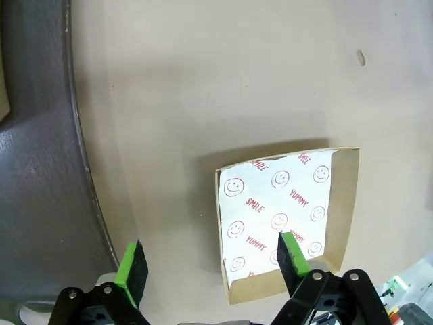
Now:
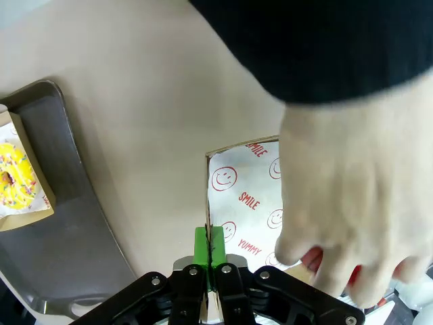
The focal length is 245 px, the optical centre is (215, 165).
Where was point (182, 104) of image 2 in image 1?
out of view
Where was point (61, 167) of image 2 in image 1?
[34, 59]
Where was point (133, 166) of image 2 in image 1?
[150, 65]
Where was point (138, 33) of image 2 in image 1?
out of view
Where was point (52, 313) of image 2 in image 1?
out of view
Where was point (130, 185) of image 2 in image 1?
[139, 96]
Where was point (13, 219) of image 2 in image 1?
out of view
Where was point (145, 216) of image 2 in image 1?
[154, 158]
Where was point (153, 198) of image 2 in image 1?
[174, 126]
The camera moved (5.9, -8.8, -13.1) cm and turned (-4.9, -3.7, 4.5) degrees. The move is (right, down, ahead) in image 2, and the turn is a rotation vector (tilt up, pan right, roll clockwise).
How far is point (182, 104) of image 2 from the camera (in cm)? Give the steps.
In image 1: out of view, so can't triangulate
Depth ≈ 27.9 cm
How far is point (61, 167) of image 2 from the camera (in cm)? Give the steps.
In image 1: (34, 59)
Lens distortion: too large to triangulate
Depth ≈ 27.7 cm
